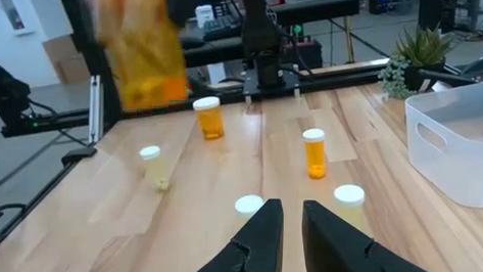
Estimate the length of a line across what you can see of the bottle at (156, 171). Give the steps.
Physical span ≈ 6.4 cm
Edges: (148, 146), (162, 190)
Apparent span = √((162 − 148)² + (190 − 146)²) = 46 px
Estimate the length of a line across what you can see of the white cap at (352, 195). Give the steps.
Physical span ≈ 2.5 cm
Edges: (334, 195), (364, 195)
Apparent span = 364 − 334 = 30 px
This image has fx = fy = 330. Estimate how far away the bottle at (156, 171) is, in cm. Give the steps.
Depth = focal length × physical span ÷ apparent span = 330 × 6.4 ÷ 46 = 45.9 cm
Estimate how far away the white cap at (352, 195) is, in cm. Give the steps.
Depth = focal length × physical span ÷ apparent span = 330 × 2.5 ÷ 30 = 27.5 cm
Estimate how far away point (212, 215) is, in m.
0.396
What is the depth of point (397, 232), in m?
0.327
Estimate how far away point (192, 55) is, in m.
0.836
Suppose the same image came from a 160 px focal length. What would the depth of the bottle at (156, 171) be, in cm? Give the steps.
Depth = focal length × physical span ÷ apparent span = 160 × 6.4 ÷ 46 = 22.3 cm
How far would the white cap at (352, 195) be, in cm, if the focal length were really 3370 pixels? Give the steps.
Depth = focal length × physical span ÷ apparent span = 3370 × 2.5 ÷ 30 = 280.8 cm
